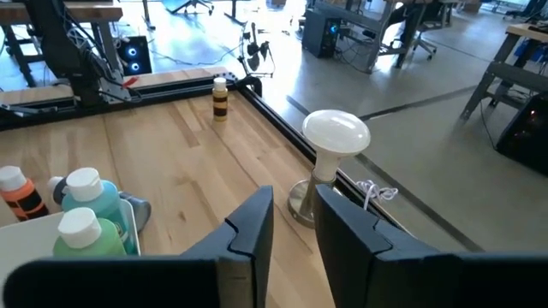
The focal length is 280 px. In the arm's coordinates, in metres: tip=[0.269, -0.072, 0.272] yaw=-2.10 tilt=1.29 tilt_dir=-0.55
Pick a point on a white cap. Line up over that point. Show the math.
White cap: at (79, 228)
Spot straight below the gripper: below the picture
Gap right in the picture ≈ -0.162 m
Gap up in the picture ≈ 0.065 m
Picture right, in the arm's axes = (cos(yaw), sin(yaw)) = (cos(-2.10), sin(-2.10)) = (-0.505, -0.863)
Picture up, in the arm's axes = (-sin(yaw), cos(yaw)) = (0.863, -0.505)
Move = gap right × picture right + gap up × picture up = -0.162 × (-0.505, -0.863) + 0.065 × (0.863, -0.505) = (0.138, 0.107) m
Goal = tip + move = (0.269, -0.072) + (0.138, 0.107) = (0.407, 0.035) m
Length of the move = √(0.138² + 0.107²) = 0.175 m
Lined up to begin with (within 0.02 m)? 0.175 ≥ 0.02, so no
